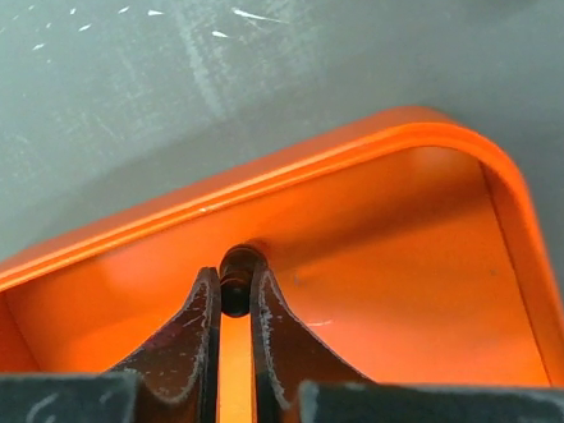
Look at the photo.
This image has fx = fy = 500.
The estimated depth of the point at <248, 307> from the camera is 111 mm.
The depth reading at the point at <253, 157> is 167 mm.
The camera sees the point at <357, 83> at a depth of 155 mm.
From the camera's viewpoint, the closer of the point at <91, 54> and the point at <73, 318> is the point at <91, 54>.
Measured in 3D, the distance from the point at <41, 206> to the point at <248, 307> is 114 mm.
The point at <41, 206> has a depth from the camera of 184 mm.
